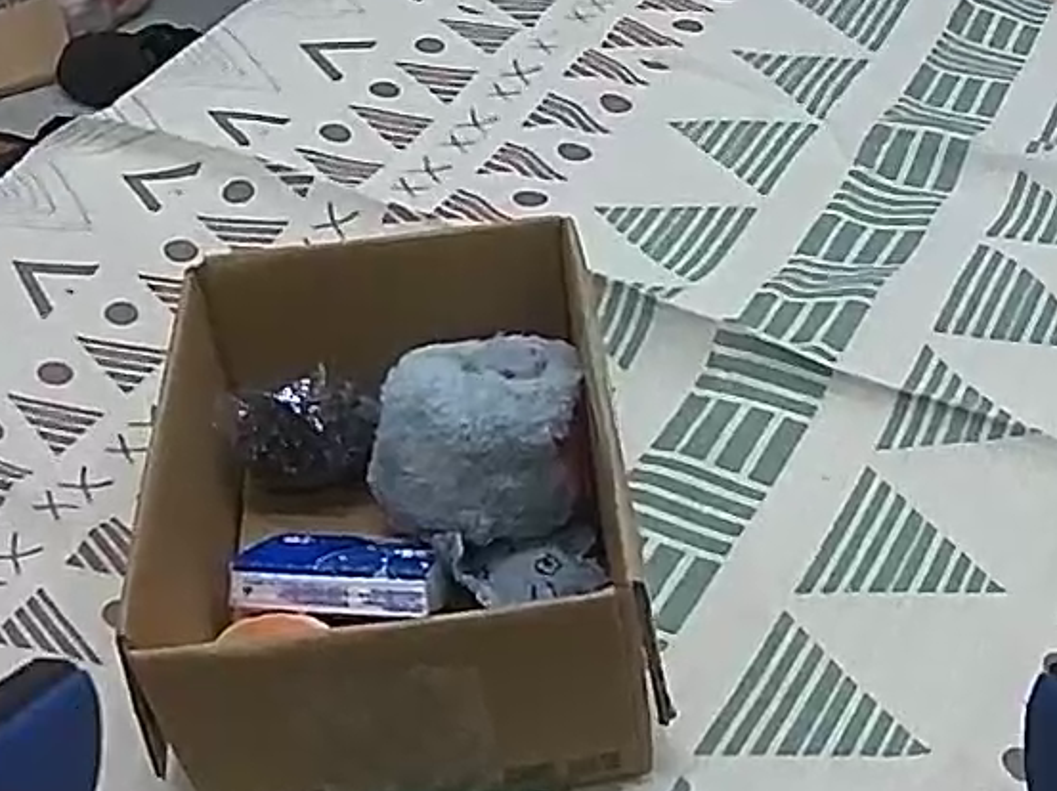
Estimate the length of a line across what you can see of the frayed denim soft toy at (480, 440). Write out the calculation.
True span ≈ 6.8 cm
Endpoints: (375, 440), (572, 440)
Span in pixels = 572 - 375 = 197 px
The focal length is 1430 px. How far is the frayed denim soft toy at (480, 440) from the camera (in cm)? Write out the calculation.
Distance = focal length × true span / span in pixels = 1430 × 6.8 / 197 = 49.4 cm
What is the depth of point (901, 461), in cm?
56.0
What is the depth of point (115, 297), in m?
0.653
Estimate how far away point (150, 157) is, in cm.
72.6
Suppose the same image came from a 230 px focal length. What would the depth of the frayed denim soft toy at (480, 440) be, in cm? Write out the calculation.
Distance = focal length × true span / span in pixels = 230 × 6.8 / 197 = 7.9 cm
